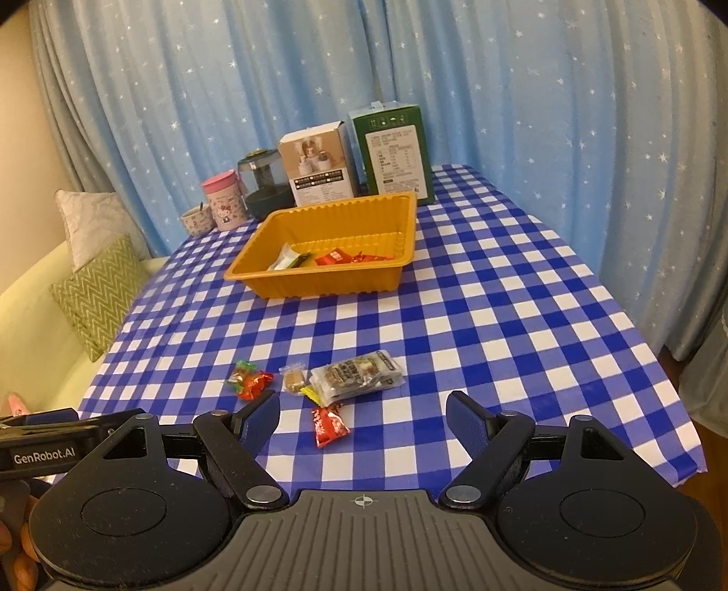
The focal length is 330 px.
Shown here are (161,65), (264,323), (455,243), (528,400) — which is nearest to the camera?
(528,400)

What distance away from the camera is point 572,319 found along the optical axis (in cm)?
34.5

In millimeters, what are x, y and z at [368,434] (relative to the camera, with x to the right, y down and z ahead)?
(5, 111, 302)

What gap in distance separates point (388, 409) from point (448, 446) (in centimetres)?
7.0

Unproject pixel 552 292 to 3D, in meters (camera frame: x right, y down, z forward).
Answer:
(0.241, -0.028, 0.386)

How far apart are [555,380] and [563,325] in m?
0.083

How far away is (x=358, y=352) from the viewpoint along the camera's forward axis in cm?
38.8

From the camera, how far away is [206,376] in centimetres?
40.8

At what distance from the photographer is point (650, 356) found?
27.0cm

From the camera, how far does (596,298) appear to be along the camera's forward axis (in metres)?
0.357

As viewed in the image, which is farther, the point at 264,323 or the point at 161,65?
the point at 161,65

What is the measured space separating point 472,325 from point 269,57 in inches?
36.95

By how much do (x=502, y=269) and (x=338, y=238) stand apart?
0.973 feet

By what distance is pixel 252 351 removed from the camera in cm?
42.8

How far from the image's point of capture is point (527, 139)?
77.0 centimetres

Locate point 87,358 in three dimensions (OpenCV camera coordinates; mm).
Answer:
(-1178, 186, 1090)

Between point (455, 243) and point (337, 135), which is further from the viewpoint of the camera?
point (337, 135)

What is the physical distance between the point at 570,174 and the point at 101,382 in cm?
121.4

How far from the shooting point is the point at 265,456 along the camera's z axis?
302 millimetres

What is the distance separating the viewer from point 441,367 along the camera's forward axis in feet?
1.133

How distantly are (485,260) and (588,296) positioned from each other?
0.533ft

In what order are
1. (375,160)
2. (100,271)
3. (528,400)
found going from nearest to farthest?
(528,400), (375,160), (100,271)

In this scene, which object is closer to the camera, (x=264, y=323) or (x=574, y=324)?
(x=574, y=324)
